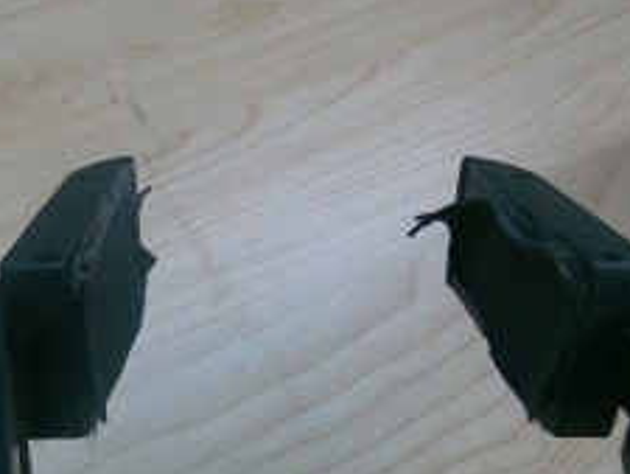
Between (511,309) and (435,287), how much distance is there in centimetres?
13.3

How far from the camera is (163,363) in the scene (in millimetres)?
197

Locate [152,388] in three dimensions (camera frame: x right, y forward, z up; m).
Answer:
(-0.052, 0.192, -0.048)

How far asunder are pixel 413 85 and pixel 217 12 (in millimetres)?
105

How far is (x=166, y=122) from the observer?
256 mm

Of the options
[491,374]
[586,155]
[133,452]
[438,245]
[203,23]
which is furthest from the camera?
[203,23]

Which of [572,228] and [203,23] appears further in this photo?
[203,23]

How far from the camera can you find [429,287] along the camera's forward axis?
22.5cm

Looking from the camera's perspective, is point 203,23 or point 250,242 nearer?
point 250,242

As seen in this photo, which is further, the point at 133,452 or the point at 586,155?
the point at 586,155

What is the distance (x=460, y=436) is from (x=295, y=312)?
0.065m

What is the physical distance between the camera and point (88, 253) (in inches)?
3.09

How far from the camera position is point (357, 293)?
0.221 m

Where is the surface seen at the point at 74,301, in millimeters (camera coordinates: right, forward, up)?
(-31, 75, -8)

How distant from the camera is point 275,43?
29.2 cm

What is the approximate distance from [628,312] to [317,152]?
0.605ft

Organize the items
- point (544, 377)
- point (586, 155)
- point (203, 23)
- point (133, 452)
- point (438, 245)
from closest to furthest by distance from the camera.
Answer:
point (544, 377)
point (133, 452)
point (438, 245)
point (586, 155)
point (203, 23)

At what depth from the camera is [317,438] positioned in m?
0.190

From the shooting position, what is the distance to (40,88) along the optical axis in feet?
0.850

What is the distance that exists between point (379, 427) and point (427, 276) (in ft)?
0.196

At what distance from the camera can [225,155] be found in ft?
0.817

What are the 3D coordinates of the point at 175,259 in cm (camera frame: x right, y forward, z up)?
(-5.1, 21.9, -0.8)

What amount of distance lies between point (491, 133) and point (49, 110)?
0.633ft
